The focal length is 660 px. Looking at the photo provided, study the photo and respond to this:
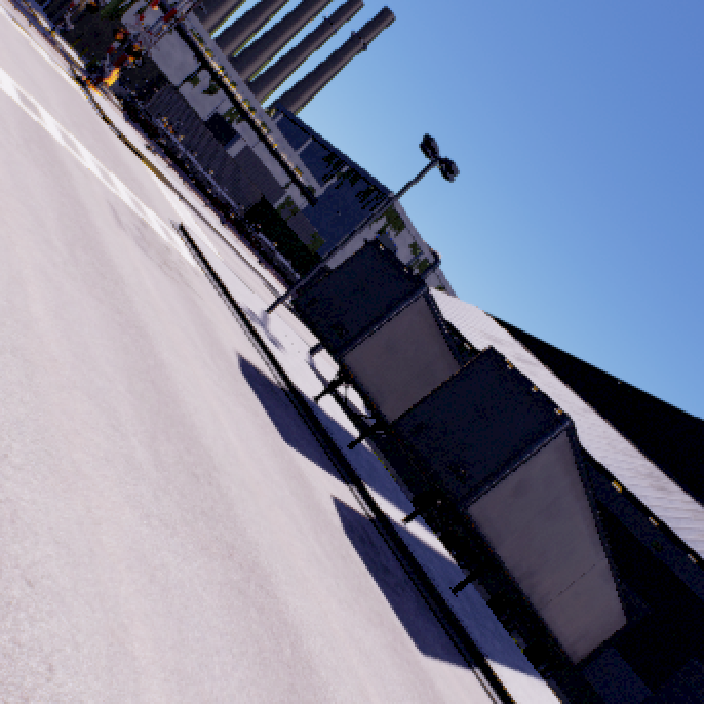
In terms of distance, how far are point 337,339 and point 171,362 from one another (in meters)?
5.83

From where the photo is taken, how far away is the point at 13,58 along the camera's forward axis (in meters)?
22.9

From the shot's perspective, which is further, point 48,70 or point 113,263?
point 48,70

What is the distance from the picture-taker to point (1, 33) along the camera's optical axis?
82.7 ft

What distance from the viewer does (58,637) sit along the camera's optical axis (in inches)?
159

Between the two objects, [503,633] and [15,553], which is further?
[503,633]

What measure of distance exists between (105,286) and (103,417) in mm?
4577

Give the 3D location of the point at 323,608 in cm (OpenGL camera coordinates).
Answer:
(-36, -322, -816)

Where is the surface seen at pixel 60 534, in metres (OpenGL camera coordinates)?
(-2.13, -1.34, -4.83)

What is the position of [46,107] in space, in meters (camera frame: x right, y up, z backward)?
(-9.39, 7.49, -20.65)

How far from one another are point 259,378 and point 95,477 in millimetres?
10642

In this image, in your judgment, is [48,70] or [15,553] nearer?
[15,553]

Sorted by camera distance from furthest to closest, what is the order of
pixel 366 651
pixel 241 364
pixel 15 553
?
pixel 241 364 → pixel 366 651 → pixel 15 553

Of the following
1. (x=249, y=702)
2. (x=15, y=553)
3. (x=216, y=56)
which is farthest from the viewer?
(x=216, y=56)

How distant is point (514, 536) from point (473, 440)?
2.88 metres

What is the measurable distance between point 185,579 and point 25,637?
2.11 m

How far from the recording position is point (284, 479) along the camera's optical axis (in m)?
11.3

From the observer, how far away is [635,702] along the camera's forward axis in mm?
22498

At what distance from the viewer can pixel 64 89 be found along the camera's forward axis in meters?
29.8

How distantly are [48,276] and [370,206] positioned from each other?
6917cm

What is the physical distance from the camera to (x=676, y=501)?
73.5 feet

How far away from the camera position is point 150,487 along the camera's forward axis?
668 centimetres

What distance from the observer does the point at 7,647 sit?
3.65m
